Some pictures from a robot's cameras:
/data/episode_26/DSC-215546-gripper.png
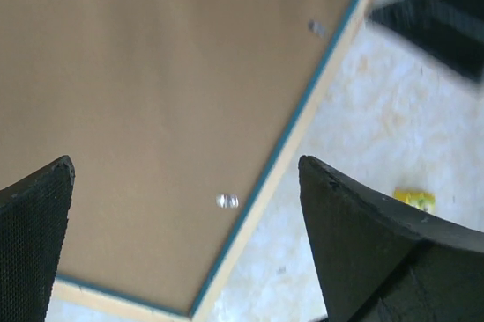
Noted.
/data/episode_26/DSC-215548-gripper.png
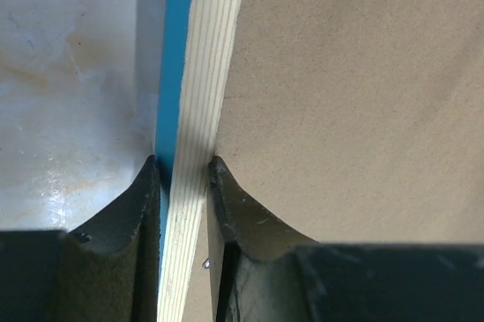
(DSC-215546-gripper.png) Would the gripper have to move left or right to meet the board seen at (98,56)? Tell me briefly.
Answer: left
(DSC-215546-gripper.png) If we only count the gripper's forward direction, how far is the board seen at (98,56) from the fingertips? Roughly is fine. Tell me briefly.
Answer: About 6 in, forward only.
